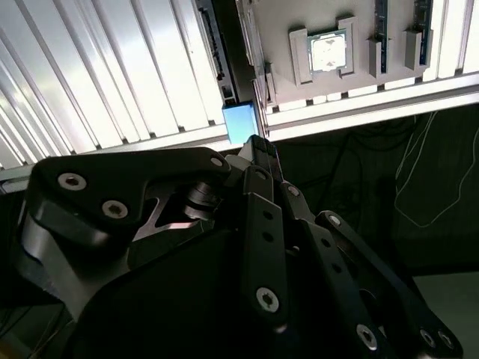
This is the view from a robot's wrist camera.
The physical width of the processor chip comes out to 3.6 cm.
The z-distance from the camera to the processor chip is 29.4 cm.
